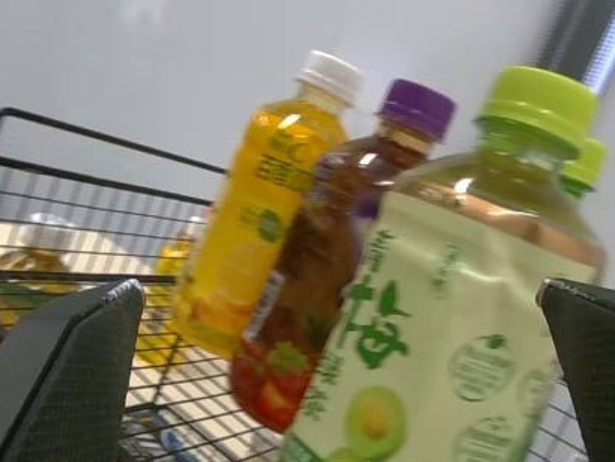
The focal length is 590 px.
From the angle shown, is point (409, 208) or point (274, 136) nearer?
point (409, 208)

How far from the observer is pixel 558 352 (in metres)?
0.10

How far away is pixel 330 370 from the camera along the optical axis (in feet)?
0.56

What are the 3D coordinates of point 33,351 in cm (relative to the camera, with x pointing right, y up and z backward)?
(-3.2, -1.4, -6.9)

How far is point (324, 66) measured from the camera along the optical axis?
28.5cm

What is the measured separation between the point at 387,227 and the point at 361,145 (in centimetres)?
8.7

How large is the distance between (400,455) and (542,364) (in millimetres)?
44

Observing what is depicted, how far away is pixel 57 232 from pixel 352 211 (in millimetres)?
231

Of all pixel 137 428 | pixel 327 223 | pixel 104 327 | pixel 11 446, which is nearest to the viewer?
pixel 11 446

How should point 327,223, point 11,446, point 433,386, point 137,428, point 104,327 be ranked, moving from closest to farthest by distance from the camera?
point 11,446 → point 104,327 → point 433,386 → point 327,223 → point 137,428

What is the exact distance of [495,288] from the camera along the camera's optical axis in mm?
149

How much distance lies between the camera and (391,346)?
15.7cm

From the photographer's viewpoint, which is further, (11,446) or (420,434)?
(420,434)

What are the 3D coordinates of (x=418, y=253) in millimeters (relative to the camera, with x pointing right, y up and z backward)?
(29, -6, -156)

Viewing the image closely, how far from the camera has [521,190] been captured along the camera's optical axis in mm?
160

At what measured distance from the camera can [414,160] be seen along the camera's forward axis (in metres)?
0.24

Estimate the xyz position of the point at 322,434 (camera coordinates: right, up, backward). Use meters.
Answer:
(0.004, -0.058, -0.168)

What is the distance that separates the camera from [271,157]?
0.28 meters

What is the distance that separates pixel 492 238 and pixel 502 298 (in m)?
0.01

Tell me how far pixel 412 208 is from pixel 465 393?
51 millimetres

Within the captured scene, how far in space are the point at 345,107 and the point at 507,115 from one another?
0.14m

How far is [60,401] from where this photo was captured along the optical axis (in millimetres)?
67

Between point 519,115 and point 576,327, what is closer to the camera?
point 576,327
